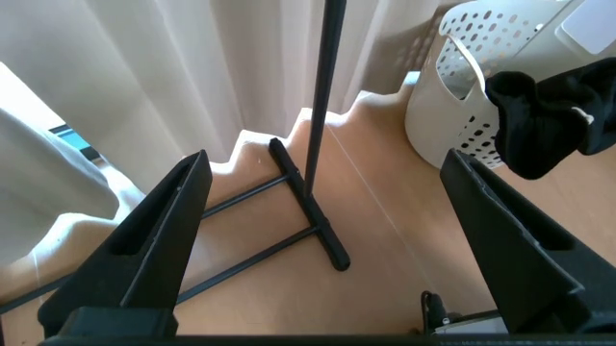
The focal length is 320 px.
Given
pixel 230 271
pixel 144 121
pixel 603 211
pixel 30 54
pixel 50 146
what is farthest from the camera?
pixel 603 211

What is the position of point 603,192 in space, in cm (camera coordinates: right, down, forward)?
(88.0, 5.5, 91.6)

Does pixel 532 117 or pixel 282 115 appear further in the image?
pixel 282 115

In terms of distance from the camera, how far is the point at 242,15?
21.64 inches

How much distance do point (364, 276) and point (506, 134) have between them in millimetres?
443

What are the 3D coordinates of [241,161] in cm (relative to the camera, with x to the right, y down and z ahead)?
(-18.1, -3.5, 90.2)

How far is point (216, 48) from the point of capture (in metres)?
0.59

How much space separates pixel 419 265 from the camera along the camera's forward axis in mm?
790

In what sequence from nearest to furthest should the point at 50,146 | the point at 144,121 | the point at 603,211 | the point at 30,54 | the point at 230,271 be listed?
the point at 30,54, the point at 50,146, the point at 144,121, the point at 230,271, the point at 603,211

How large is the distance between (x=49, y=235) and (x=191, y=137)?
43.6 centimetres

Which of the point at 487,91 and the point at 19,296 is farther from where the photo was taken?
the point at 19,296

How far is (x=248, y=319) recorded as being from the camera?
0.72 m

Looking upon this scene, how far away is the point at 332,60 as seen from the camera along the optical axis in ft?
1.27

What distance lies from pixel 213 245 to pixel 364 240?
384mm

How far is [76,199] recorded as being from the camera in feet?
2.27

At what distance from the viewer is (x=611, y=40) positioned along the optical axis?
712 millimetres

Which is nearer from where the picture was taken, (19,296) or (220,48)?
(220,48)

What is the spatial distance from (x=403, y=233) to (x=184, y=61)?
65.2 centimetres

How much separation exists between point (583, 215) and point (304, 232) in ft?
2.60

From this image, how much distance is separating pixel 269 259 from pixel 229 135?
329 mm

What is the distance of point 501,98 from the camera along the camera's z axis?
576mm

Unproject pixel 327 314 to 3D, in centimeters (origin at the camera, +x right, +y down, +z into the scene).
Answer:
(5.4, 32.8, 73.0)

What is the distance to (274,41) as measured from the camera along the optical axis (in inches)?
23.32
